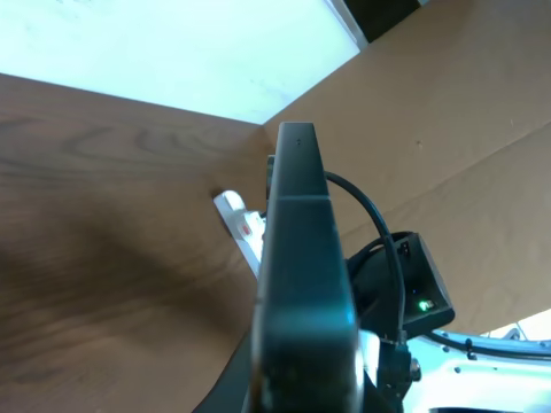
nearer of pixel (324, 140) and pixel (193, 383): pixel (193, 383)
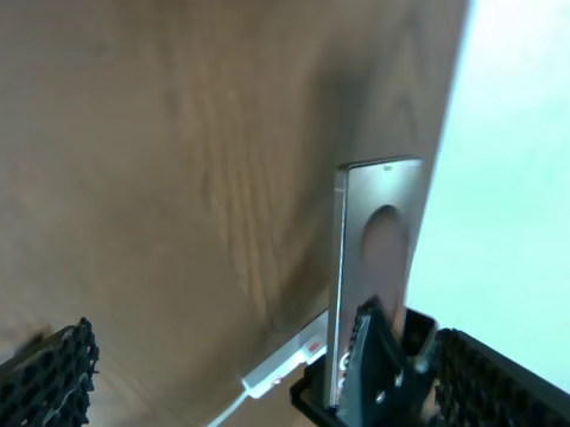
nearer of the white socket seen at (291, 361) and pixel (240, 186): pixel (240, 186)
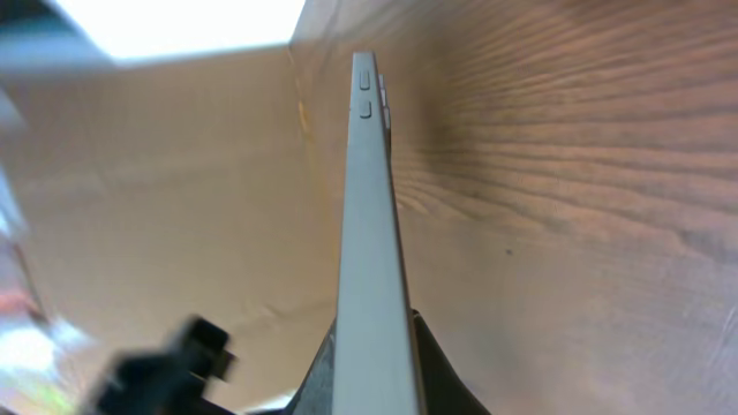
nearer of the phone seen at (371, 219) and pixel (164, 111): phone seen at (371, 219)
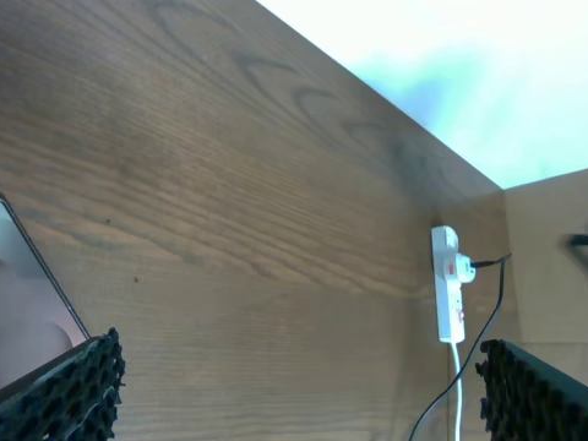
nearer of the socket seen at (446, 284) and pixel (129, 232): pixel (129, 232)
